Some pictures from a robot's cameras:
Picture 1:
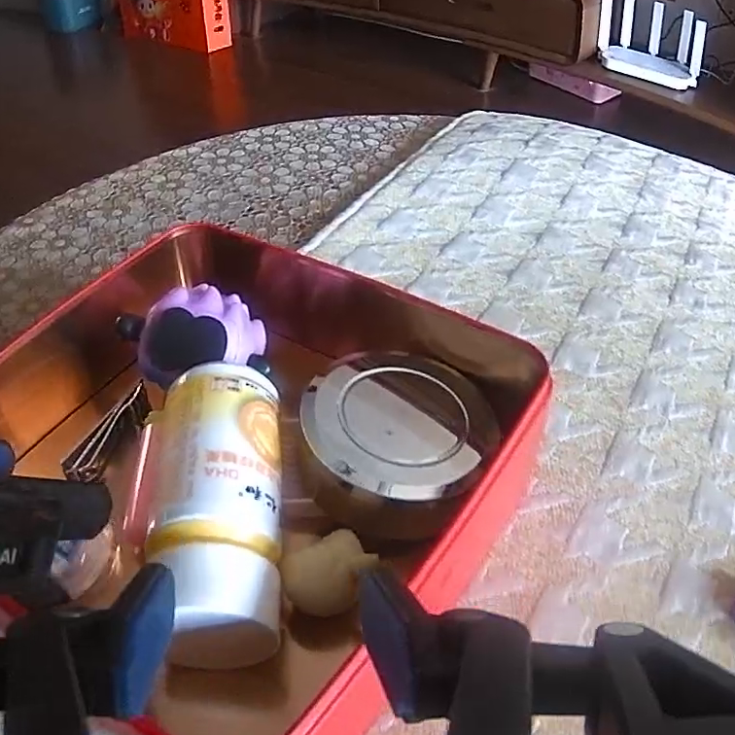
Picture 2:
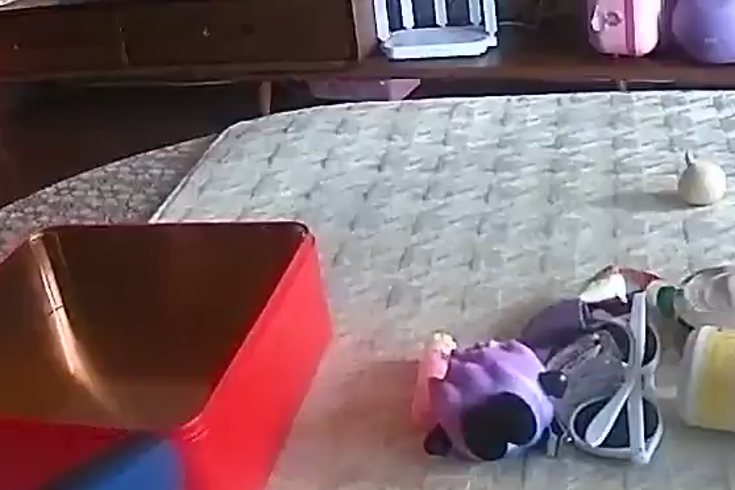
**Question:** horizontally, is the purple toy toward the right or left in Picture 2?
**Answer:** right

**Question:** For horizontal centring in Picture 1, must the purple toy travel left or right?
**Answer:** right

